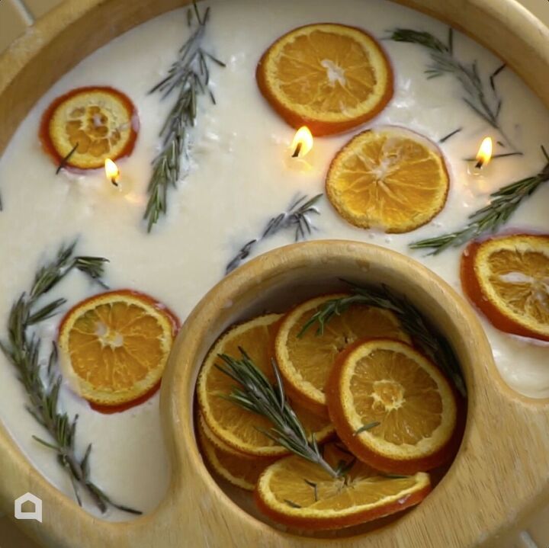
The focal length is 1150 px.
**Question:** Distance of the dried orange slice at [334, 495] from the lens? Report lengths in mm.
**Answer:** The depth of the dried orange slice at [334, 495] is 492 millimeters.

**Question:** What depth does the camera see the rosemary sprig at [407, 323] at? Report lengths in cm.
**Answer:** In this image, the depth of the rosemary sprig at [407, 323] is roughly 53.2 centimeters.

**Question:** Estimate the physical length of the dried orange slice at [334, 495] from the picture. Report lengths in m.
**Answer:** Tip to tip, the dried orange slice at [334, 495] measures about 0.074 meters.

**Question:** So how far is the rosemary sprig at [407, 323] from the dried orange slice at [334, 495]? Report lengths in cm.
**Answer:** Taking depth into account, the rosemary sprig at [407, 323] and the dried orange slice at [334, 495] are 9.0 centimeters apart.

